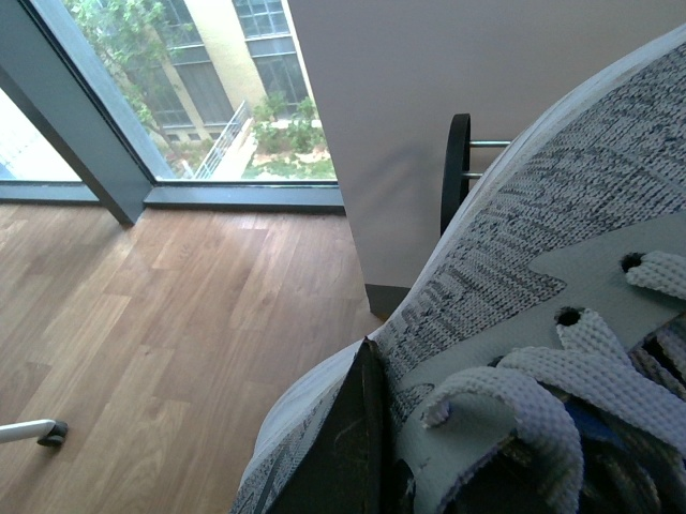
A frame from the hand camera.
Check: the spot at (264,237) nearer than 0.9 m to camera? no
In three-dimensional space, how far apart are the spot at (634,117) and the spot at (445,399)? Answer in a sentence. The direct distance between the spot at (634,117) and the spot at (445,399) works out to 0.076 m.
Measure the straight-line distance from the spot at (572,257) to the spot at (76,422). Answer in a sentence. The vector from the spot at (572,257) to the spot at (76,422) has a length of 1.140 m.
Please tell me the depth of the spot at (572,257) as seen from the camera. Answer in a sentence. Measured from the camera, the spot at (572,257) is 0.078 m away.
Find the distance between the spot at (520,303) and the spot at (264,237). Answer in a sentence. Taking depth into account, the spot at (520,303) and the spot at (264,237) are 1.160 m apart.
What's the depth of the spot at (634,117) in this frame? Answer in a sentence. The z-distance from the camera to the spot at (634,117) is 0.093 m.
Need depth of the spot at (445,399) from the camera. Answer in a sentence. The spot at (445,399) lies at roughly 0.067 m from the camera.
